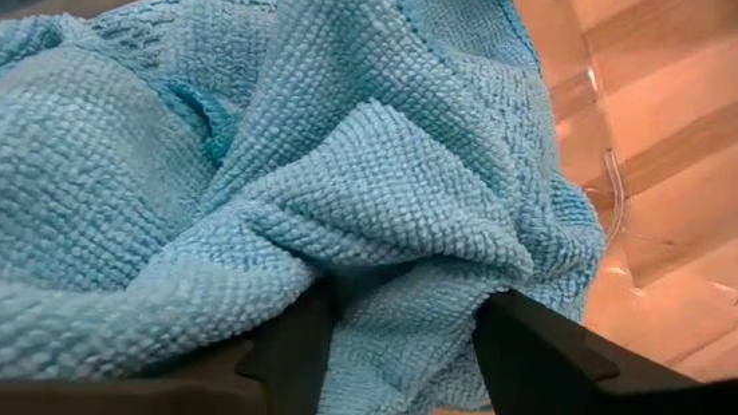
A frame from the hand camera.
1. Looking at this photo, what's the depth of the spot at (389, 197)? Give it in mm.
I'd say 83mm.
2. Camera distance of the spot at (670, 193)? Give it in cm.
About 18cm from the camera.
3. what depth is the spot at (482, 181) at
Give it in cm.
Approximately 10cm.
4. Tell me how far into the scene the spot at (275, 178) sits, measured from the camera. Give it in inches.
Roughly 3in.
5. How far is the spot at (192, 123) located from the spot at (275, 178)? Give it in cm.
Close to 4cm.
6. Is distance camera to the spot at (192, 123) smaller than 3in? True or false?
False.
